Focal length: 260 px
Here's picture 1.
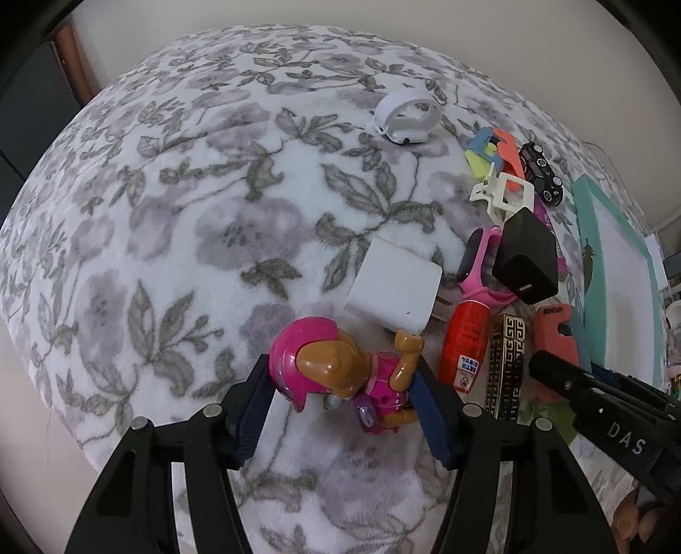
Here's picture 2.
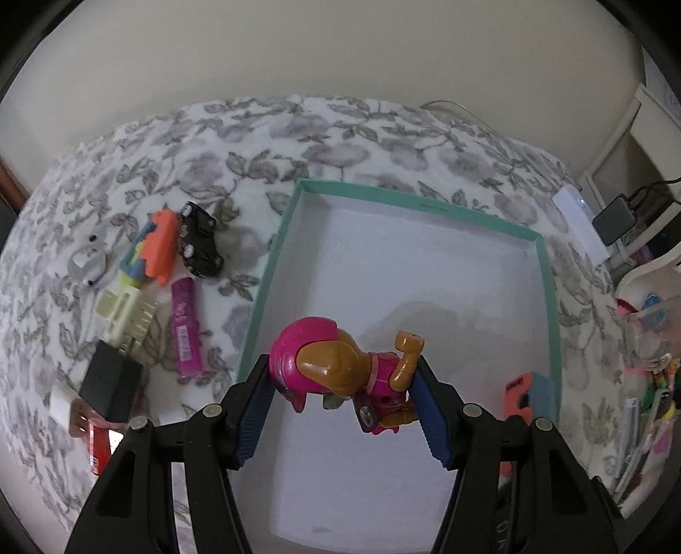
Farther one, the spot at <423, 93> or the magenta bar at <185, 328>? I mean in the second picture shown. spot at <423, 93>
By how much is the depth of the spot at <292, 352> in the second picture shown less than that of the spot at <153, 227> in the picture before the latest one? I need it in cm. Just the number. 5.8
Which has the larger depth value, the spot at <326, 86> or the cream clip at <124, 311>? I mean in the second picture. spot at <326, 86>
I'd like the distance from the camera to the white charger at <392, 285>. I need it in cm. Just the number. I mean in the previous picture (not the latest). 12.9
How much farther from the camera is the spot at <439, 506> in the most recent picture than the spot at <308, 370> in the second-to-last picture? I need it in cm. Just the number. 4.2
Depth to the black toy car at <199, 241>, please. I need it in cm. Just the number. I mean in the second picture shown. 18.4
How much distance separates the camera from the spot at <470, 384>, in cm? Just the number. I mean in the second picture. 16.9
